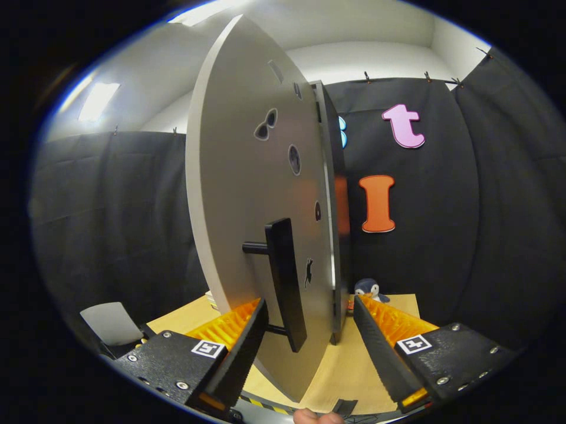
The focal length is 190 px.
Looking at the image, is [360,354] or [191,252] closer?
[360,354]

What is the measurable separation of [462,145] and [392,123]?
1.152 feet

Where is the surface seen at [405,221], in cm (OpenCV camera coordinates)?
(52.1, 4.4, 70.5)

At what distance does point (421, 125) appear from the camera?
0.605 m

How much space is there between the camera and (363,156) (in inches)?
30.16

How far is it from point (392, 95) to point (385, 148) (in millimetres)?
330

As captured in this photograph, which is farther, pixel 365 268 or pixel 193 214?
pixel 365 268

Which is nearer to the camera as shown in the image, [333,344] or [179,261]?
[333,344]

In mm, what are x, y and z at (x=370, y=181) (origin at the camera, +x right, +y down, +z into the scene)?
(374, -158, 765)

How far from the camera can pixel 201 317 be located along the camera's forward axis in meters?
0.692

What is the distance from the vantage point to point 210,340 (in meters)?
0.077

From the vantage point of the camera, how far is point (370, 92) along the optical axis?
684 mm

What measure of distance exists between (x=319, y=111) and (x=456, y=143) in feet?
2.205

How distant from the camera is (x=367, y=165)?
0.764 meters

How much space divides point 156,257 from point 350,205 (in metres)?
1.213

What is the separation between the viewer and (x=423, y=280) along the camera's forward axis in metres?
0.666

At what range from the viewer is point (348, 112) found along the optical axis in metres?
0.761

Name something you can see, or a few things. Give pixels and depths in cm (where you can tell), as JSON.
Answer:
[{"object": "small penguin toy", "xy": [368, 288], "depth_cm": 59.0}, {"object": "pale wooden desk", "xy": [349, 359], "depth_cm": 39.6}, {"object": "grey shoe cabinet door", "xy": [254, 194]}]
